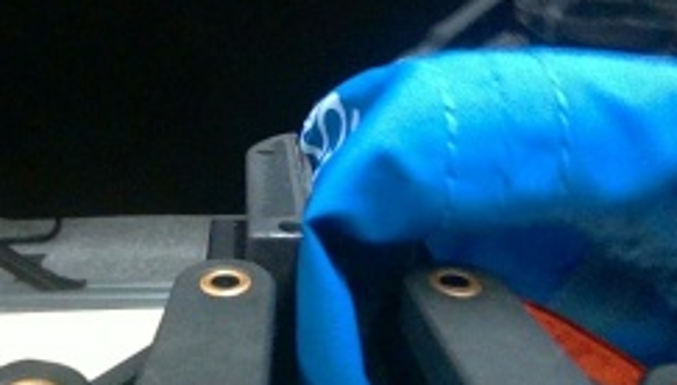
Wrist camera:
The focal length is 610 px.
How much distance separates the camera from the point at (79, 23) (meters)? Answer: Approximately 1.260 m.
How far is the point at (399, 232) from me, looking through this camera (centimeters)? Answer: 7.8 cm, roughly.
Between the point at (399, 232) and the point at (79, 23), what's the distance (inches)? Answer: About 54.0 in apart.
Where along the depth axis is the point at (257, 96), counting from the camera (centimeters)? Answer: Roughly 138.1 cm from the viewpoint.
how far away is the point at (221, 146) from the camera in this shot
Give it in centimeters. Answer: 146.6 cm from the camera.
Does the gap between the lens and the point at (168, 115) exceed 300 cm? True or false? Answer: False
